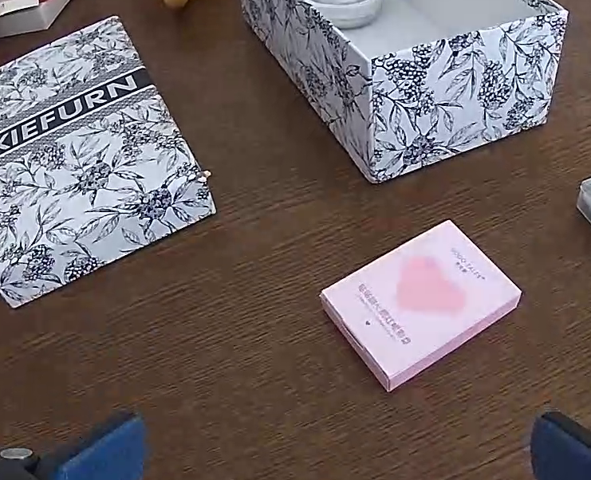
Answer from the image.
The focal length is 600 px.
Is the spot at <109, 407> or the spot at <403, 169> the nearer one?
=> spot at <109, 407>
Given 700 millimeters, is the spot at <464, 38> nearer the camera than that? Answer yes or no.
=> Yes
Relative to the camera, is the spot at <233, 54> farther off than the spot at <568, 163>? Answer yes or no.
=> Yes
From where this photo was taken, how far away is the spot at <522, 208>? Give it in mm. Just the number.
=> 368
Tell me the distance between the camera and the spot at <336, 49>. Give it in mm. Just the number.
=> 355
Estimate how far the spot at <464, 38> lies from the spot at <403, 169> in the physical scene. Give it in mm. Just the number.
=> 101
